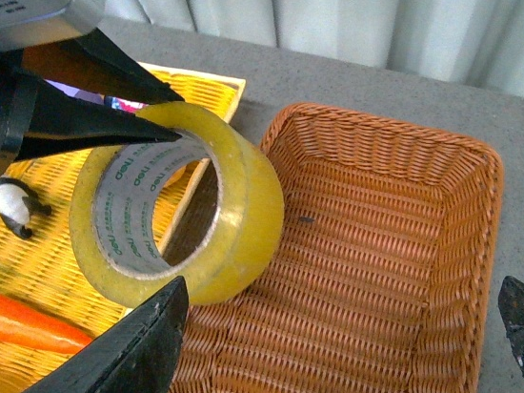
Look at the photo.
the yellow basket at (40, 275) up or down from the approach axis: down
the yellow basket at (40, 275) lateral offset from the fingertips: 11.4 in to the left
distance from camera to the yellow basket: 15.8 in
